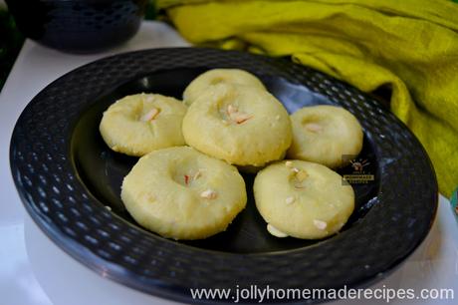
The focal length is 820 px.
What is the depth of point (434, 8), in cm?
39.0
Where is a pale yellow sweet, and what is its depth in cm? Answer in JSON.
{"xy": [183, 193], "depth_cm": 32.4}
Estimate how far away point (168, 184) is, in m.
0.329
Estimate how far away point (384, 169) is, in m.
0.362
